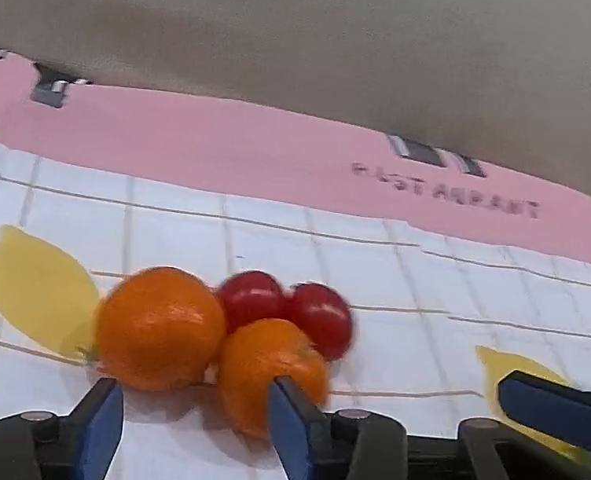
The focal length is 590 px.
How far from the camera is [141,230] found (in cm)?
27.0

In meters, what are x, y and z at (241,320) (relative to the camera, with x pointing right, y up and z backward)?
(-0.021, -0.032, -0.228)

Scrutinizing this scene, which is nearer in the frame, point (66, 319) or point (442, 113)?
point (66, 319)

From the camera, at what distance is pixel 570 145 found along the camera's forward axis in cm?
51.1

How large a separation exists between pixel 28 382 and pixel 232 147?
0.655 ft

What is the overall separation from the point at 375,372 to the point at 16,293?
158mm

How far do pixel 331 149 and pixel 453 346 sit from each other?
16.3 centimetres

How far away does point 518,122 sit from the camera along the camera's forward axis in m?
0.485

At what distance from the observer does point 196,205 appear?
0.298 metres

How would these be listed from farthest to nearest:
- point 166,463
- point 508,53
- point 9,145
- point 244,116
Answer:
point 508,53 > point 244,116 > point 9,145 > point 166,463

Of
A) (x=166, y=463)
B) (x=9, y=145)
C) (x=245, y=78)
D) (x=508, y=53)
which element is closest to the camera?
(x=166, y=463)

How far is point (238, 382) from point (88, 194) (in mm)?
133

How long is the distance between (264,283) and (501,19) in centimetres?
34.0

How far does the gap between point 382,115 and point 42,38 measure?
260 millimetres

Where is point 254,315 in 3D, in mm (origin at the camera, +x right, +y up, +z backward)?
(-16, -30, -230)

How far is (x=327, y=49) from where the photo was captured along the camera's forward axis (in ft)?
1.368

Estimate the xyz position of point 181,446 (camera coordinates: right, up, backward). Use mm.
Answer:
(-39, -75, -200)

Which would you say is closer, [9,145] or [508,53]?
[9,145]

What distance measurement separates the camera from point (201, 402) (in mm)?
217

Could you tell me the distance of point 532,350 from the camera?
31.5 centimetres

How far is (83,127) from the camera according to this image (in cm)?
30.2

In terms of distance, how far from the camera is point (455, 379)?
0.272 meters

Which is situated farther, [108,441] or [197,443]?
[197,443]
